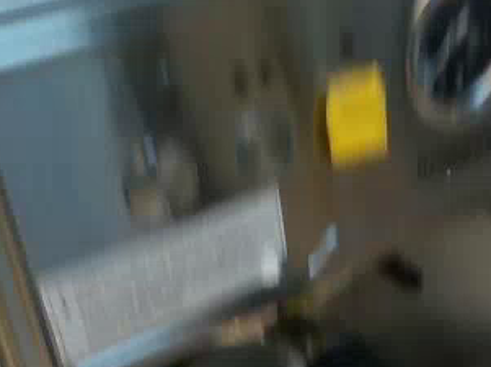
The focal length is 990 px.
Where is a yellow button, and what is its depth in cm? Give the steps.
Location: (356, 100)
Endpoints: (352, 69), (360, 161)
Apparent size = sqrt((360 - 352)^2 + (161 - 69)^2) = 92 px
Real size: about 2.7 cm
Distance = focal length * real size / apparent size = 990 * 2.7 / 92 = 29.1 cm
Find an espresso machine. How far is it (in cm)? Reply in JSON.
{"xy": [243, 108], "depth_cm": 25.4}
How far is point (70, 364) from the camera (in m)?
0.253
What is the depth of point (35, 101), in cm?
21.8
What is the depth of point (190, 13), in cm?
23.4
